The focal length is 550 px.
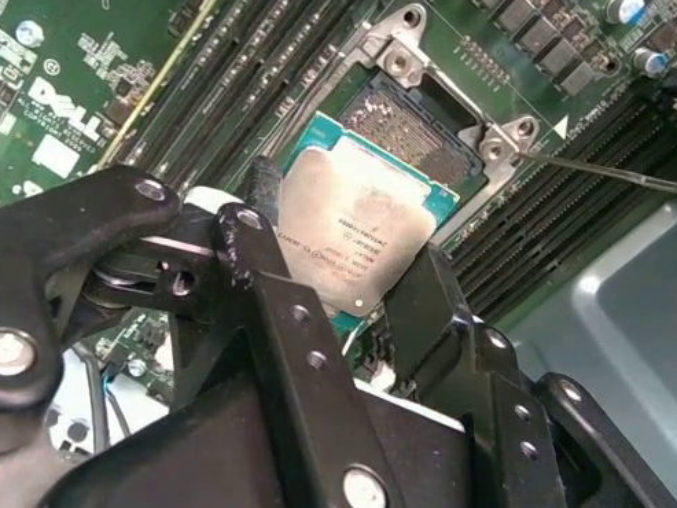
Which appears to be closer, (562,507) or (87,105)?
(562,507)

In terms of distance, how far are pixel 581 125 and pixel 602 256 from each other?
57 mm

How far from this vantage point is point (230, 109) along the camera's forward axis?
186 mm

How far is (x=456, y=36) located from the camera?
0.18m

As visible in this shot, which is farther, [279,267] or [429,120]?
[429,120]

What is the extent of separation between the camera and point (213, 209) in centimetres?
12.0

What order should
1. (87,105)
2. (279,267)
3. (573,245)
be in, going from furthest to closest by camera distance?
1. (573,245)
2. (87,105)
3. (279,267)

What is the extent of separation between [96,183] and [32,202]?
1.5 cm

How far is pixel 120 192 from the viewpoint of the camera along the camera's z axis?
9.6 cm

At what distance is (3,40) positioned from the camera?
17.4 cm

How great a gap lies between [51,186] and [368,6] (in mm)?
132

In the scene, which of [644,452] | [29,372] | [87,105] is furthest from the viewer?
[87,105]

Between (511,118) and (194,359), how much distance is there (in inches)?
5.74

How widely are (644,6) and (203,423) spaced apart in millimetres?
189

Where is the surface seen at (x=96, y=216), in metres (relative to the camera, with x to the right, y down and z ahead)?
(-0.040, -0.006, 0.087)

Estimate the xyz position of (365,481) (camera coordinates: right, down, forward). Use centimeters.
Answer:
(0.3, 2.6, 6.3)

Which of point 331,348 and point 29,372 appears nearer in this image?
point 29,372

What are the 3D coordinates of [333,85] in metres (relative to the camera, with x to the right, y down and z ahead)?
(-0.002, -0.057, 0.185)

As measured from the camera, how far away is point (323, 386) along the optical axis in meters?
0.07

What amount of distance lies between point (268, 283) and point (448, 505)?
42mm

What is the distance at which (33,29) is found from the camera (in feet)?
0.56

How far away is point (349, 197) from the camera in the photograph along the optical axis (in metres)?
0.14

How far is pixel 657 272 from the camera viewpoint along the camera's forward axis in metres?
0.20
